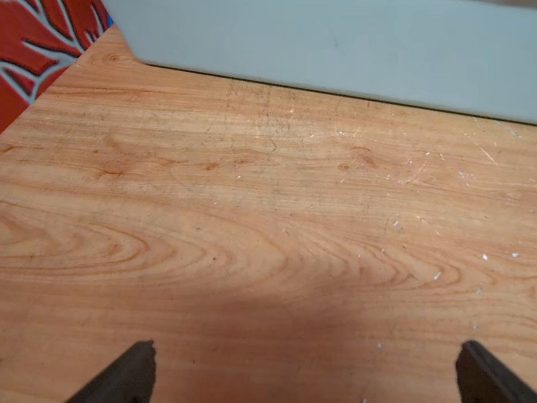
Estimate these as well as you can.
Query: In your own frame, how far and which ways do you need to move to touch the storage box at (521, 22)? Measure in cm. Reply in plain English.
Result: It's 13.2 centimeters to the right, 8.7 centimeters up and 13.9 centimeters forward.
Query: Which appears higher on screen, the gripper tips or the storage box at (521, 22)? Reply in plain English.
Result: The storage box at (521, 22) is higher in the picture.
